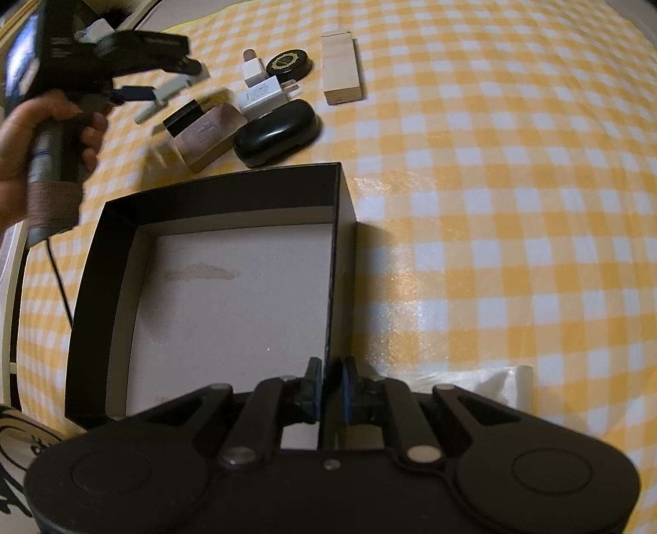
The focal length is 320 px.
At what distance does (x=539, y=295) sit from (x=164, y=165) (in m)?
0.374

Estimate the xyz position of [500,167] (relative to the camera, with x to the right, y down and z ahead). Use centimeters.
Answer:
(13.1, -7.8, 20.7)

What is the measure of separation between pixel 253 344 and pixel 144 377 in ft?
0.364

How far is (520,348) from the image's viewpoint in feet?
0.556

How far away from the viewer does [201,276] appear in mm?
242

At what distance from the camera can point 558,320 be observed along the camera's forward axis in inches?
6.51

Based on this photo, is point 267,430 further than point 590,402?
No

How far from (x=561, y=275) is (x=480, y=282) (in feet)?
0.203

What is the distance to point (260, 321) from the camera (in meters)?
0.217

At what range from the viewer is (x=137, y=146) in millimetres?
336

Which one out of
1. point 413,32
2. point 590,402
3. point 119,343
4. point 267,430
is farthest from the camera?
point 413,32

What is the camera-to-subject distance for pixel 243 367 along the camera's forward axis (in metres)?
0.209

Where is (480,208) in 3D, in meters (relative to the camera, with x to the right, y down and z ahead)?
(0.108, -0.043, 0.204)

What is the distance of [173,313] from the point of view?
0.780 ft

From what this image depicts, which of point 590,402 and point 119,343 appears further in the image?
point 119,343

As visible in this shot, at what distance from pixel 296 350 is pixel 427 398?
0.128m

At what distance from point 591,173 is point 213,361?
336mm

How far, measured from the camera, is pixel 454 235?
0.205m

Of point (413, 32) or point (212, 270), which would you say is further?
point (413, 32)

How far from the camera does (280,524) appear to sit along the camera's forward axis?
36 millimetres

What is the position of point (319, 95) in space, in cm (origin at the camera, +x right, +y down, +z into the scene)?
(-1.0, -17.3, 28.5)

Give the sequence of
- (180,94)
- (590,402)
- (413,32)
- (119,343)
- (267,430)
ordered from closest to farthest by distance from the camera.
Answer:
(267,430) < (590,402) < (119,343) < (413,32) < (180,94)

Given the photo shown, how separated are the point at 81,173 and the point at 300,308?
204 millimetres
